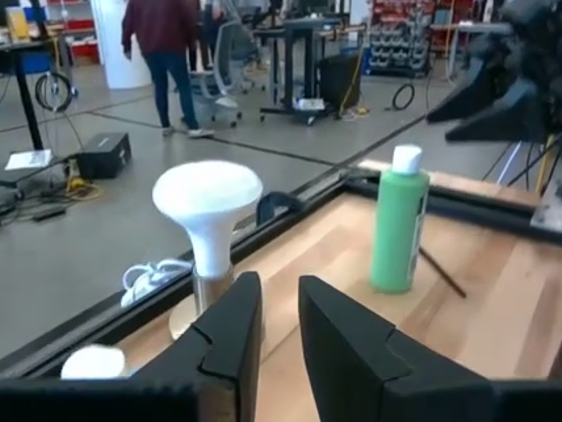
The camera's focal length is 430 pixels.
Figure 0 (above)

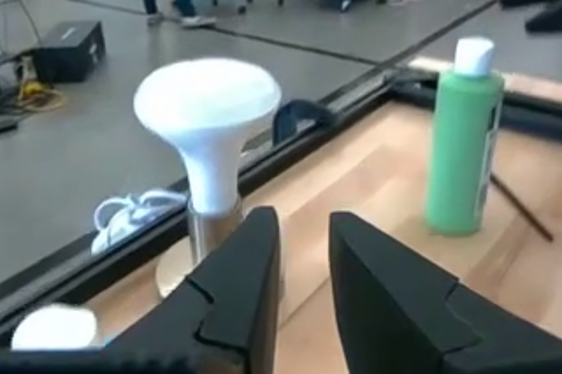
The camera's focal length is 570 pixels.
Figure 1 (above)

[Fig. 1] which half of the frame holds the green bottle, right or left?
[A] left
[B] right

B

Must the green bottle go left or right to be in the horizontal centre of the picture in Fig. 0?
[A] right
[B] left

B

